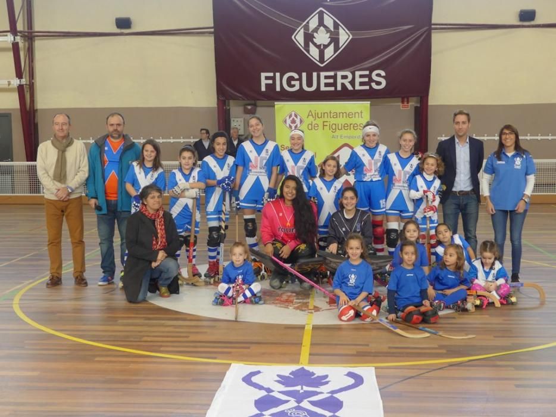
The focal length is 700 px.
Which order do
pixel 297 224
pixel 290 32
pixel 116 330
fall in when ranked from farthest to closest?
1. pixel 290 32
2. pixel 297 224
3. pixel 116 330

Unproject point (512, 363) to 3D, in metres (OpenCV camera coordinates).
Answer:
(1.47, 0.96, 4.36)

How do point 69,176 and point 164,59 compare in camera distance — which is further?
point 164,59

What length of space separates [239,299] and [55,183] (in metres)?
2.13

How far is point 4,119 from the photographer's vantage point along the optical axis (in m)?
14.7

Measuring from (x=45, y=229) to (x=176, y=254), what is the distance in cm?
509

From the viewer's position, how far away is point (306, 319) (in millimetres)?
5465

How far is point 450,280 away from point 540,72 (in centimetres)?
922

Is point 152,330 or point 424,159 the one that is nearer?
point 152,330

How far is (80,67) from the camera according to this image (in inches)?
567

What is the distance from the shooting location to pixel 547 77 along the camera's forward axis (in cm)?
1362

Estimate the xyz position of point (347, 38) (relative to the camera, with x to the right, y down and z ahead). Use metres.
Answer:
(1.33, -3.27, 13.46)

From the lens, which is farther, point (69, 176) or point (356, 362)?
point (69, 176)

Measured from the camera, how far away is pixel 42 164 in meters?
6.65

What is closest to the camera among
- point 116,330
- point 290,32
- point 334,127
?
point 116,330

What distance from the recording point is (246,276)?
600 centimetres

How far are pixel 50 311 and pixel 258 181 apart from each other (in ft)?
7.84

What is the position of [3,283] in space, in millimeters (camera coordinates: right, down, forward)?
(-2709, 737, 6895)

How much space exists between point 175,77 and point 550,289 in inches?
384

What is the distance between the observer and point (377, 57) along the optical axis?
1345cm

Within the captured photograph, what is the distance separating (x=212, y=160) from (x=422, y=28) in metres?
7.83

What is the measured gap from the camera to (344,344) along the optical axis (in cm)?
480

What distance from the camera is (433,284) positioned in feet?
19.5
